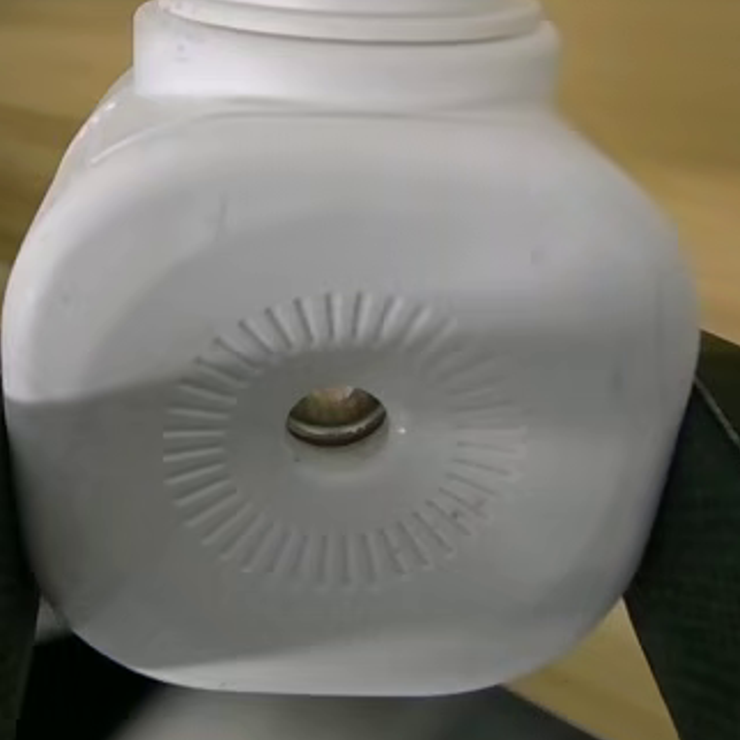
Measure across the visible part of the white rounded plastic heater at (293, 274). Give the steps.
Real span: about 5.2 cm
Opposite edges: (12, 274), (685, 274)
Span in pixels = 685 - 12 = 673 px
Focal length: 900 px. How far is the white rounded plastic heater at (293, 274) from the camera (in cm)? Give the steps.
Distance from the camera = focal length * real span / span in pixels = 900 * 5.2 / 673 = 7.0 cm
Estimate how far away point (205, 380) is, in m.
0.070
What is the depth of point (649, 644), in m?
0.081
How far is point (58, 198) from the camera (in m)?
0.070
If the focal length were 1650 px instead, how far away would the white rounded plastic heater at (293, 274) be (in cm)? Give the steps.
Distance from the camera = focal length * real span / span in pixels = 1650 * 5.2 / 673 = 12.7 cm
